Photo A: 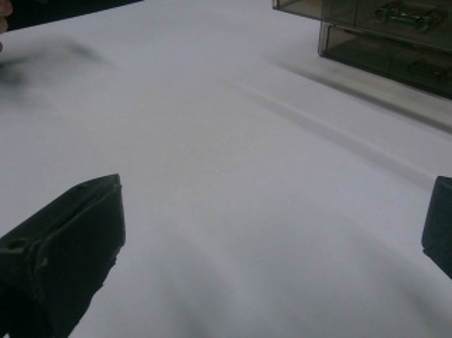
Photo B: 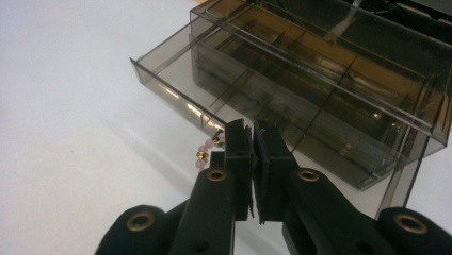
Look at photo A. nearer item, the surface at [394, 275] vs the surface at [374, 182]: The surface at [394, 275]
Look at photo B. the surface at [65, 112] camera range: 10.7 inches
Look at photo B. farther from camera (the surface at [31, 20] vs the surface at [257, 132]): The surface at [31, 20]
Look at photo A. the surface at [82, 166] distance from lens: 9.0 inches
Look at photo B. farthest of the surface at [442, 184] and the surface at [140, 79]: The surface at [442, 184]
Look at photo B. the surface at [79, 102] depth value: 11.1 inches
